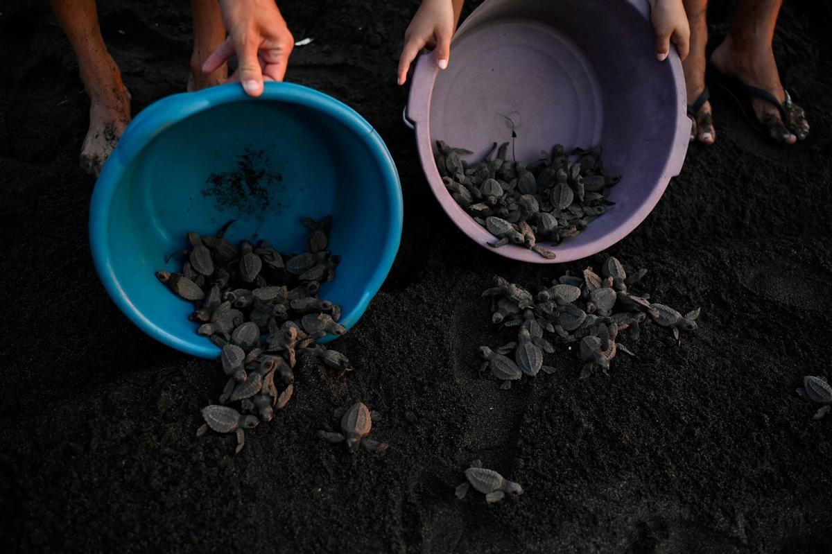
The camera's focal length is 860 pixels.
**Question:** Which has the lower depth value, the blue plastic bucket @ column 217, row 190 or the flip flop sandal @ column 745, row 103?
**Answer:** The blue plastic bucket

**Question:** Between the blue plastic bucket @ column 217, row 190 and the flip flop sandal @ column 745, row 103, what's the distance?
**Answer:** About 82.6 centimetres

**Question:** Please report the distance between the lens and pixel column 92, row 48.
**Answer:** About 112.8 centimetres

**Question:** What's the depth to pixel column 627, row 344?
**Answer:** About 102.9 centimetres

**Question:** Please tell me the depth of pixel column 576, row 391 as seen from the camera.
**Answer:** About 98.4 centimetres

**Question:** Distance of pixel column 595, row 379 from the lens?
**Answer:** About 99.6 centimetres

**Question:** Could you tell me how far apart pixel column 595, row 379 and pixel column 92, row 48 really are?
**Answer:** About 77.2 centimetres

